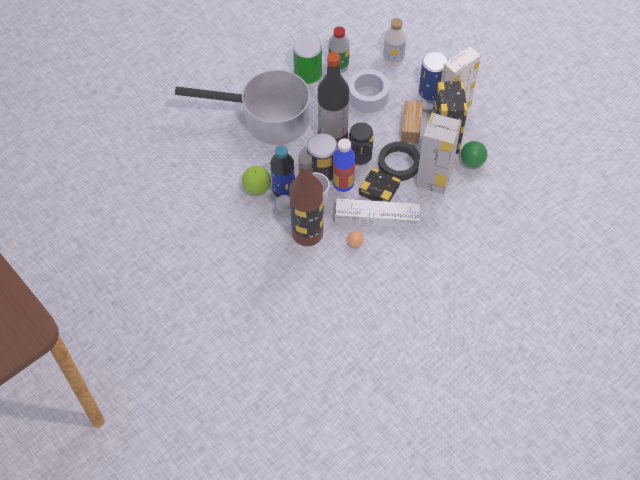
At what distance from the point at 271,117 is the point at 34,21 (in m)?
0.749

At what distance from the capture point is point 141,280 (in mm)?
2292

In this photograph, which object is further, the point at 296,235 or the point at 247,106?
the point at 247,106

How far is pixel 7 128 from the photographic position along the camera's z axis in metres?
2.526

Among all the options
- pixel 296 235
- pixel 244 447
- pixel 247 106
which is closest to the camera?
pixel 244 447

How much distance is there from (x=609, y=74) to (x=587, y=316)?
73.5 centimetres

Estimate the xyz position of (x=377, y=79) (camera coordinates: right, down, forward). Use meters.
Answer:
(0.150, -0.419, 2.558)

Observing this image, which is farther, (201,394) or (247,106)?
(247,106)

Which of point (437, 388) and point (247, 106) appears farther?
point (247, 106)

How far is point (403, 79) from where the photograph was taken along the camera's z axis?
8.538 ft

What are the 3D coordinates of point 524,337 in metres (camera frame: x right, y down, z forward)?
(0.461, 0.220, 2.209)

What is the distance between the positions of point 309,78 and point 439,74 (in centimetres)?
34.4

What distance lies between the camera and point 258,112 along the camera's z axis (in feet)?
8.342

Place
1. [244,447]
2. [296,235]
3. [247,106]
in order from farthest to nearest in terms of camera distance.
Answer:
1. [247,106]
2. [296,235]
3. [244,447]

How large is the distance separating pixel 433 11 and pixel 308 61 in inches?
17.42

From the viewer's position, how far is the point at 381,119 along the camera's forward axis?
2.533 metres

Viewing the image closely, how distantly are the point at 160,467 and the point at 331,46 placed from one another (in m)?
1.150

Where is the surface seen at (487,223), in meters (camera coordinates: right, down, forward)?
(0.404, -0.040, 2.367)

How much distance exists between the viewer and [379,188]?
2.386 metres

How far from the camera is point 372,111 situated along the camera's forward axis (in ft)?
8.335

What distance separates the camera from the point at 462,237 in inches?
92.40

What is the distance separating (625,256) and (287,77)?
0.945 meters

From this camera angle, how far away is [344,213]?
2.343 meters
